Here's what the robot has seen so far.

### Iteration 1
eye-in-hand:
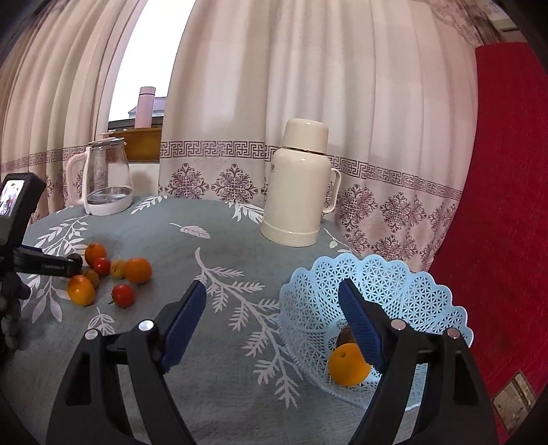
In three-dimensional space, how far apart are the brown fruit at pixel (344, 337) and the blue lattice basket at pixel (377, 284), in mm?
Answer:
116
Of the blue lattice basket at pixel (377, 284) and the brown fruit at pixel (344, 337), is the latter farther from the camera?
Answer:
No.
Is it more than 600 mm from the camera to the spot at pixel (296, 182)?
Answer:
No.
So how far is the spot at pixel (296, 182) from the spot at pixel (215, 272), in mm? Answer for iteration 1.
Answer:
213
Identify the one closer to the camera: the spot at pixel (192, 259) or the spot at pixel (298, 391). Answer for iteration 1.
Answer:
spot at pixel (298, 391)

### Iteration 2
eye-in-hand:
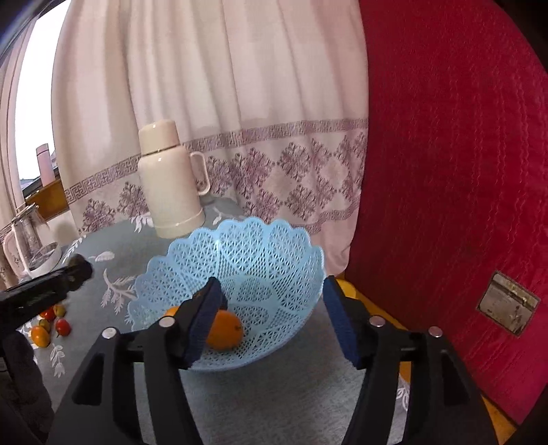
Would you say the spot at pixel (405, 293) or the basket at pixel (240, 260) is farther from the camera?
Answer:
spot at pixel (405, 293)
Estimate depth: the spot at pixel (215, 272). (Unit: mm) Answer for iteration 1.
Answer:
288
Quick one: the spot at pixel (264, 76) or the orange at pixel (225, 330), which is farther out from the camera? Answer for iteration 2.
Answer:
spot at pixel (264, 76)

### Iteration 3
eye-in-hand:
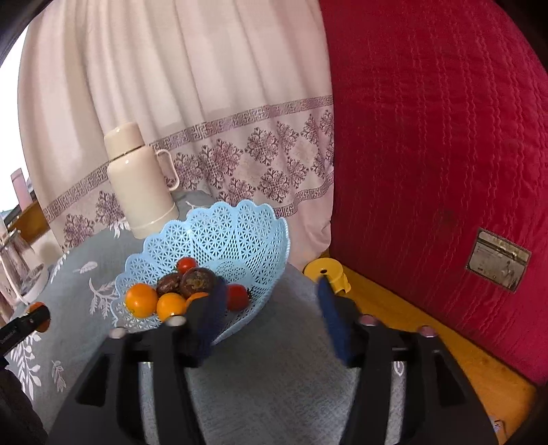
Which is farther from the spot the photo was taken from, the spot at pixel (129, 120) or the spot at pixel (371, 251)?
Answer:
spot at pixel (371, 251)
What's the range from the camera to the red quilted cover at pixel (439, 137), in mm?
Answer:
517
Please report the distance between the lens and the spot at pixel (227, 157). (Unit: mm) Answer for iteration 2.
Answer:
657
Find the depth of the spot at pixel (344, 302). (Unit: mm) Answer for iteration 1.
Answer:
100
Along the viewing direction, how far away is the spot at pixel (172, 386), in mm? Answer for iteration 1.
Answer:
123
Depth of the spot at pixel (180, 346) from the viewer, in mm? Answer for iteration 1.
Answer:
70
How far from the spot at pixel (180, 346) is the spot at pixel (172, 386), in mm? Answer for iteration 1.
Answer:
109
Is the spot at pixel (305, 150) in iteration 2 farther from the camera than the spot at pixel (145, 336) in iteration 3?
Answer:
Yes.
